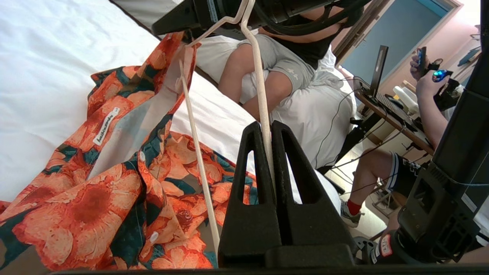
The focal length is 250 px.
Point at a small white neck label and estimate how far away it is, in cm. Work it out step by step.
Pixel: (101, 136)
Edge pixels: (96, 144), (116, 107)
Apparent size = √((116 - 96)² + (144 - 107)²) = 42 px
True size ≈ 5.2 cm
Distance from the camera = focal length · true size / apparent size = 250 · 5.2 / 42 = 31.0 cm
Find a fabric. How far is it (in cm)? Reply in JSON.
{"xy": [280, 60], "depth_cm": 130.4}
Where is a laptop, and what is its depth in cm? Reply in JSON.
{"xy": [371, 93], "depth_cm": 110.7}
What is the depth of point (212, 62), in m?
1.257
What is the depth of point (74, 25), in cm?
59.0
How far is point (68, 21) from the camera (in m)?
0.591
